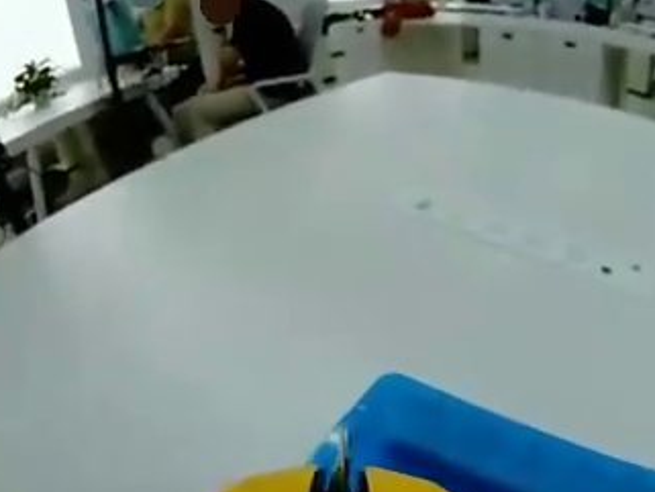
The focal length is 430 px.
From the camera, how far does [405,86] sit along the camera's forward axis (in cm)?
90.3

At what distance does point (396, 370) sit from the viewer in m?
0.272

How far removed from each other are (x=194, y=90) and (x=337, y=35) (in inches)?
53.68

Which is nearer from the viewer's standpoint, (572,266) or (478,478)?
(478,478)

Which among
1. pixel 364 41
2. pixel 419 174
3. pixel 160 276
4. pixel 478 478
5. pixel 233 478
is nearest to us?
pixel 478 478

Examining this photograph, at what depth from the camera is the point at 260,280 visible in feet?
1.225

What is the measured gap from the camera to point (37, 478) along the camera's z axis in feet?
0.706

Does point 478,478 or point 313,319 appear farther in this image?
point 313,319

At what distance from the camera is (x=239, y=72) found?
6.049ft

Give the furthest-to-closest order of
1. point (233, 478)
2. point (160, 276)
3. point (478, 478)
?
1. point (160, 276)
2. point (233, 478)
3. point (478, 478)

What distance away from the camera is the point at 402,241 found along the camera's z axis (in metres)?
0.396

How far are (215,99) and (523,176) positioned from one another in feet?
5.334

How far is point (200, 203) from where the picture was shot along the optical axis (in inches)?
20.78

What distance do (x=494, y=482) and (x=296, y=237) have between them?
0.296 metres

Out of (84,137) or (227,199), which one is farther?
(84,137)

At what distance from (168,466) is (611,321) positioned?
32.5 centimetres

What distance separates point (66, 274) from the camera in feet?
1.424

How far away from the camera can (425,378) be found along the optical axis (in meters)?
0.262

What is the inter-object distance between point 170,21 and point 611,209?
2347 mm

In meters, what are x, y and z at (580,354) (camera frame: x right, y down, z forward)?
(0.174, 0.074, 0.254)

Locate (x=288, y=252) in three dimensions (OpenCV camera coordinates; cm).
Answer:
(-3.7, 0.6, 40.6)

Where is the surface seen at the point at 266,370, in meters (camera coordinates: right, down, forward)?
(-0.043, 0.086, 0.287)

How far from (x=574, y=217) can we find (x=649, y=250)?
90mm
